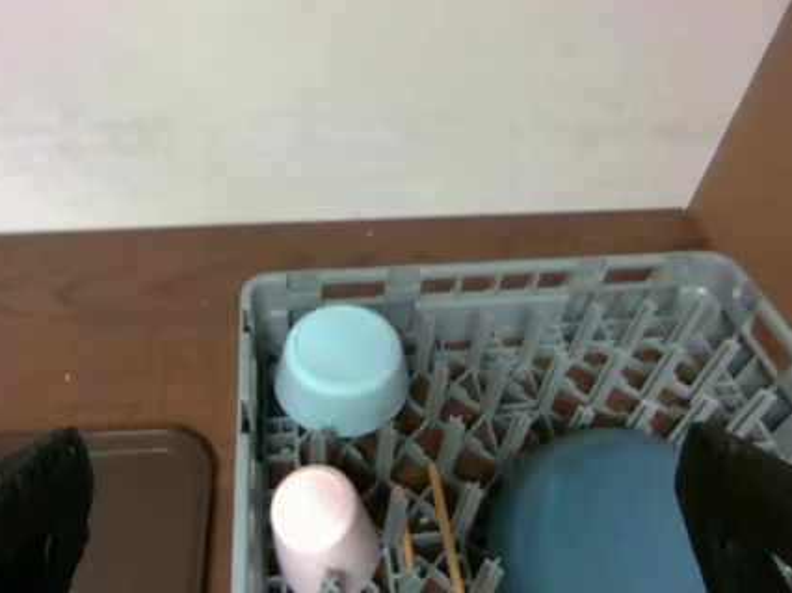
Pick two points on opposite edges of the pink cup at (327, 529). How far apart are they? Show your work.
Actual size ≈ 6.6 cm
Endpoints: (275, 540), (370, 521)
Size in pixels = √((370 − 275)² + (540 − 521)²) = 97 px
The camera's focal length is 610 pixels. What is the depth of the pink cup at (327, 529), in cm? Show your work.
Distance = focal length × actual size / size in pixels = 610 × 6.6 / 97 = 41.5 cm
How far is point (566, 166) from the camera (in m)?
0.76
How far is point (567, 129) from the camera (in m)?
0.73
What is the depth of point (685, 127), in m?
0.75
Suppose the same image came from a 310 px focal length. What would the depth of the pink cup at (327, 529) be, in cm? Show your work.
Distance = focal length × actual size / size in pixels = 310 × 6.6 / 97 = 21.1 cm
